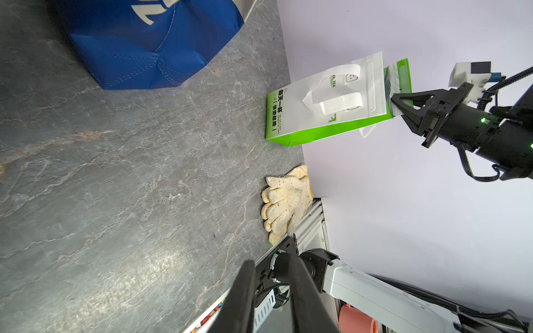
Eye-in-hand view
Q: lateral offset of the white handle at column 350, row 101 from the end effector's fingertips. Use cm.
right: 15.2 cm
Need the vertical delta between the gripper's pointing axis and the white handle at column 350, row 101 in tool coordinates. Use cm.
up: 2.9 cm
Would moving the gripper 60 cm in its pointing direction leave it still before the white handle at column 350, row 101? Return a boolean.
false
